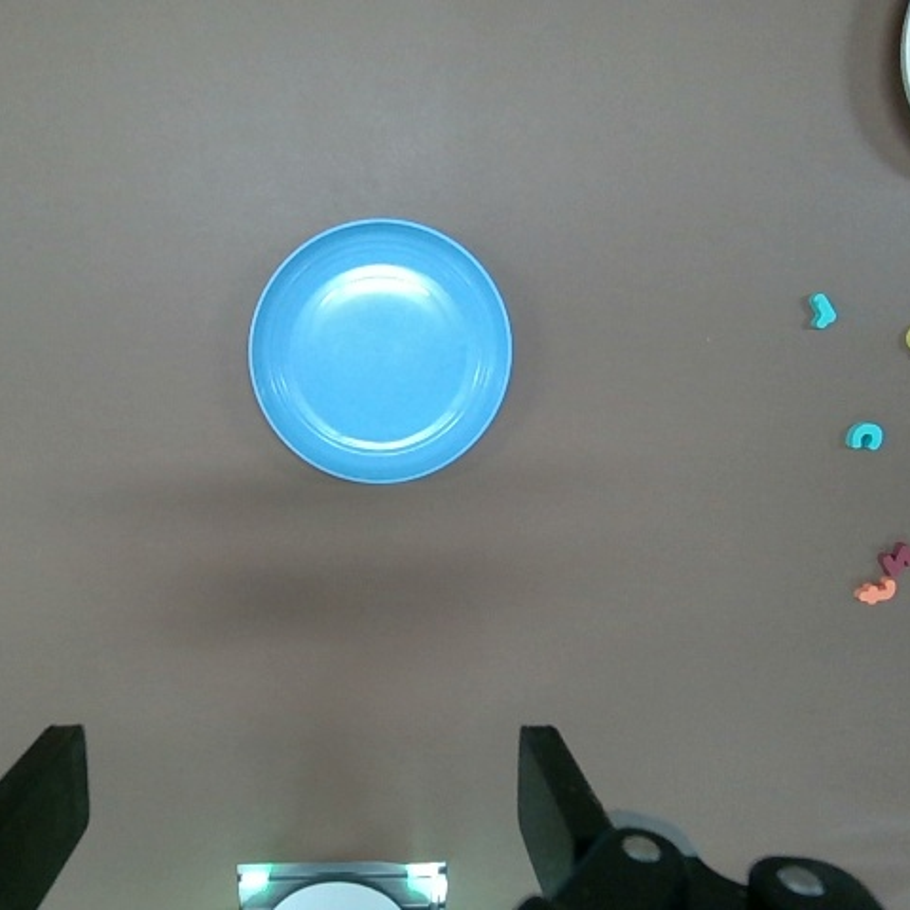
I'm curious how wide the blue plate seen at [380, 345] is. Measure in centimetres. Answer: 19.5 centimetres
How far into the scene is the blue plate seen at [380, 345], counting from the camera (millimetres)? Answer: 566 millimetres
